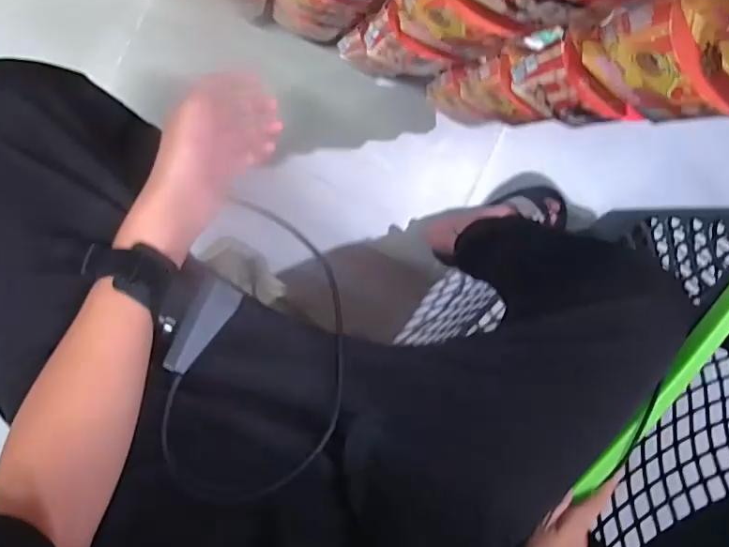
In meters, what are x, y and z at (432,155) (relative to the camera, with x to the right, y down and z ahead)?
(0.115, -0.197, 0.948)

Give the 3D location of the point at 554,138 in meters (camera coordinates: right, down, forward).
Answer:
(0.349, -0.251, 0.999)

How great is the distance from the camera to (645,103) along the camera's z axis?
0.388 meters

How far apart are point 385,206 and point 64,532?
742 millimetres

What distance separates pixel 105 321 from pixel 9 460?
10.1 centimetres

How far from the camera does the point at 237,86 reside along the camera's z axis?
0.428 metres

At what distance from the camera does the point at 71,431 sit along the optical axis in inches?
11.21

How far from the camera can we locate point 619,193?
40.98 inches

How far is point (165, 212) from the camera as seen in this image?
34.9cm

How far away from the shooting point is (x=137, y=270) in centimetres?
33.0

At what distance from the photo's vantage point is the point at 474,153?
0.973 meters

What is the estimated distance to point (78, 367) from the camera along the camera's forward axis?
0.965 feet

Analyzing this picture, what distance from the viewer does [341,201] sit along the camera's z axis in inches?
35.58

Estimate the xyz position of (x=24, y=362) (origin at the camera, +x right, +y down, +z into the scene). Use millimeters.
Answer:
(-227, 55, 337)
